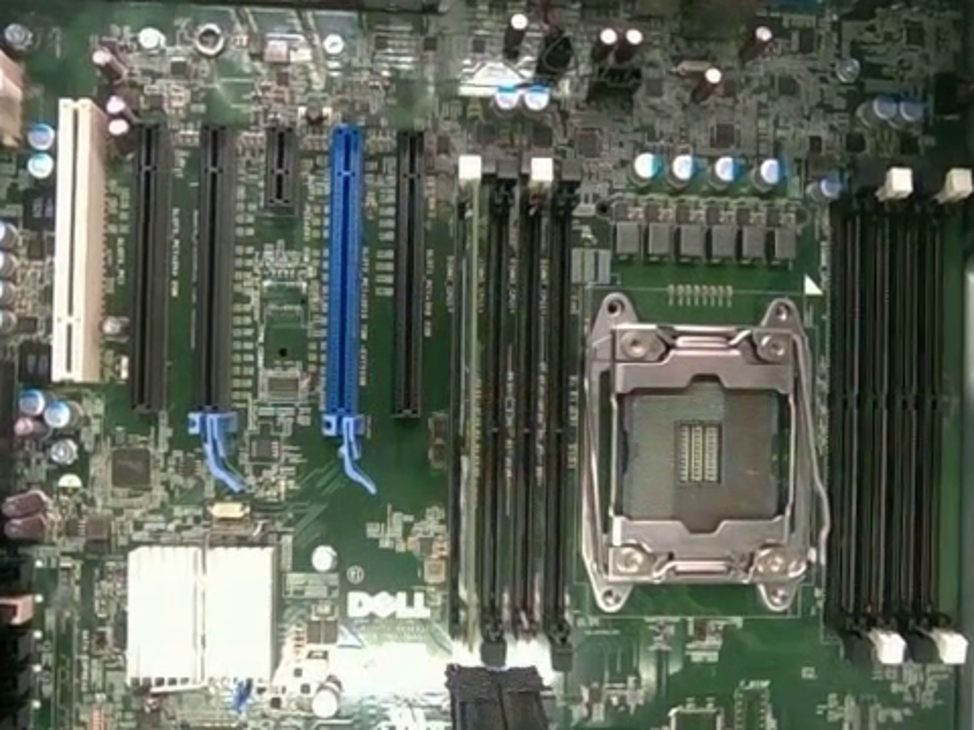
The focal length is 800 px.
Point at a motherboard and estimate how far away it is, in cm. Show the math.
Position in the image: (492, 333)
Opposite edges: (17, 431), (956, 415)
Apparent size = √((956 − 17)² + (431 − 415)²) = 939 px
Physical size ≈ 30.6 cm
Depth = focal length × physical size ÷ apparent size = 800 × 30.6 ÷ 939 = 26.1 cm
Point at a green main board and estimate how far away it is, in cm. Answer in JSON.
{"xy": [686, 674], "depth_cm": 26.4}
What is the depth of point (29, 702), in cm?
25.3
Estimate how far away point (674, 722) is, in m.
0.264
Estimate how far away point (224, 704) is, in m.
0.256
